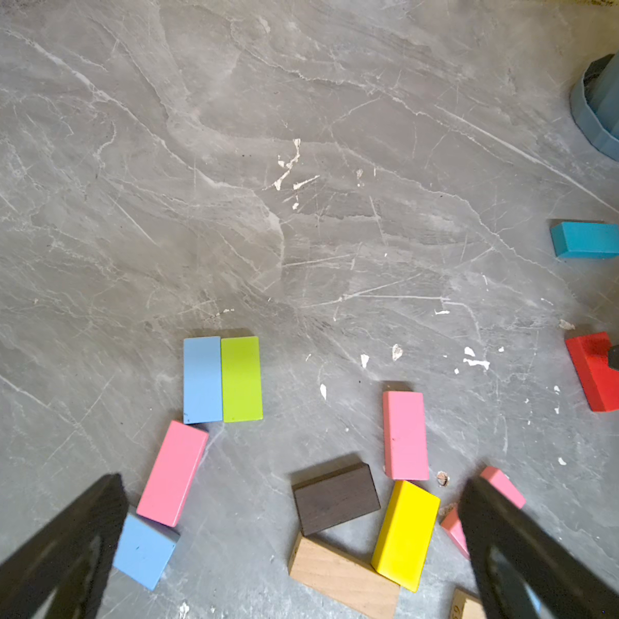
I need the width of the scattered building blocks. 3.5cm
What's the distance from my viewpoint to the scattered building blocks? It's roughly 24.8cm from the lens.
